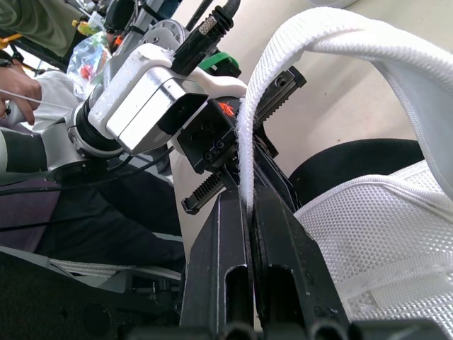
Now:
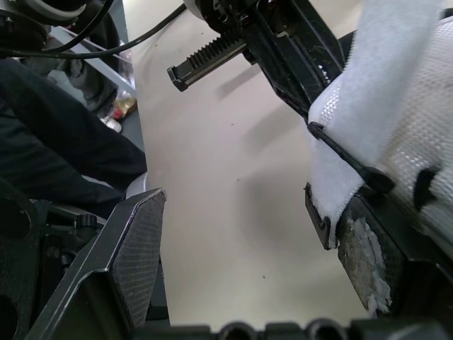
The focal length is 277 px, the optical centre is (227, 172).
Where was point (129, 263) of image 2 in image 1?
on the gripper
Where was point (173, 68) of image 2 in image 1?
[185, 200]
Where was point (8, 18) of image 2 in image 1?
[83, 165]
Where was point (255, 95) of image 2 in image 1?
hidden
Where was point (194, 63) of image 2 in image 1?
[198, 196]
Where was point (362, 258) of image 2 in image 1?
on the gripper
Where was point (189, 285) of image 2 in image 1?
out of view
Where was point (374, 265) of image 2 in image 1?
on the gripper
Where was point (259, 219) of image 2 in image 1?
hidden
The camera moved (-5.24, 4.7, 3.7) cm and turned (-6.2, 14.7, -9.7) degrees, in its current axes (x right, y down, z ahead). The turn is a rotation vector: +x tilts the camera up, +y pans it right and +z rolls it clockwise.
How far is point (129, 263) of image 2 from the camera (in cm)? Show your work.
Same point in image 1: it moves with the camera, so can't triangulate
Depth by eye: about 6.7 cm
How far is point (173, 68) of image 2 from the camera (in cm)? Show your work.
Same point in image 1: (185, 200)
Lens distortion: small
Without the rotation = (185, 200) rotated by (6.2, -14.7, 9.7) degrees = (106, 157)
Shift in y = 157 - 68 = 89 px
Pixels from centre = 157 - 172 = -15 px
Depth = (focal length * move down - pixels from centre * move ahead) / shift = (277 * 4.7 - (-15) * 3.7) / 89 = (1301.9 - (-55.5)) / 89 = 1357.4 / 89 = 15.3 cm
